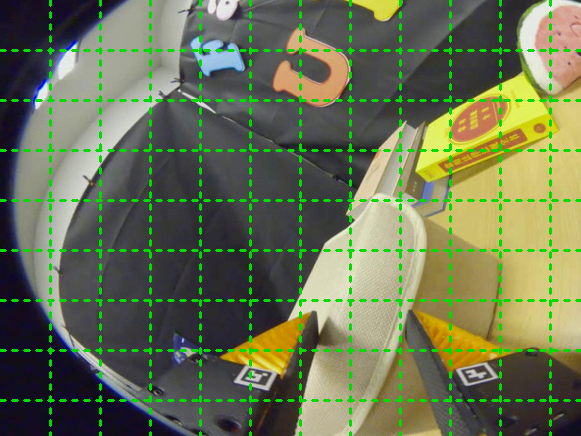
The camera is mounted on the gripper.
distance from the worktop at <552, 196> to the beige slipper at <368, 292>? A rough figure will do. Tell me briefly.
About 251 millimetres apart.

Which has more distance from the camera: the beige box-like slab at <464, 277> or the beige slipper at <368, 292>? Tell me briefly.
The beige box-like slab is further.

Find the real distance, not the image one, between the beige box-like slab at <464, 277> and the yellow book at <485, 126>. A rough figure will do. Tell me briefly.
Straight line: 294 millimetres.

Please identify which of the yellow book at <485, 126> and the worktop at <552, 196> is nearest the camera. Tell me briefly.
The worktop is closer.

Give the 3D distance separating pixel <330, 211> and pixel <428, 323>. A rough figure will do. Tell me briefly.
Roughly 958 millimetres.

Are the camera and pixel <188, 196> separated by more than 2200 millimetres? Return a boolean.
false

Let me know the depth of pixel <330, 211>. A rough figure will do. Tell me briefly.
That's 1046 millimetres.

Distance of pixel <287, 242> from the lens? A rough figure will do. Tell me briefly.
The depth is 1039 millimetres.

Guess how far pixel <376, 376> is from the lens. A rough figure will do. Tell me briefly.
The depth is 99 millimetres.

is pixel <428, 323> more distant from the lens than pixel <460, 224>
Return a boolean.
false

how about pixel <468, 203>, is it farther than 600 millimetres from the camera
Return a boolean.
false

